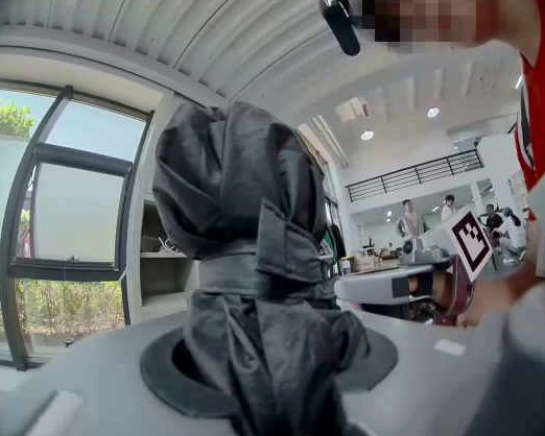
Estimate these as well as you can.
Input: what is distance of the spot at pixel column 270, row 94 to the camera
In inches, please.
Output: 64.9 in, roughly.
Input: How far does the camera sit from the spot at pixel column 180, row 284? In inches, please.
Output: Estimated at 32.3 in.
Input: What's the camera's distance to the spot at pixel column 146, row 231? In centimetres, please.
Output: Around 69.1 cm.
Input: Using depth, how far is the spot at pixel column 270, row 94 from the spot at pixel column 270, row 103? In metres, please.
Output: I'd say 0.132 m.
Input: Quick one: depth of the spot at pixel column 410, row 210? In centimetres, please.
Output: 276.1 cm.
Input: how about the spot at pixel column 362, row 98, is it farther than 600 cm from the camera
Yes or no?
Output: no
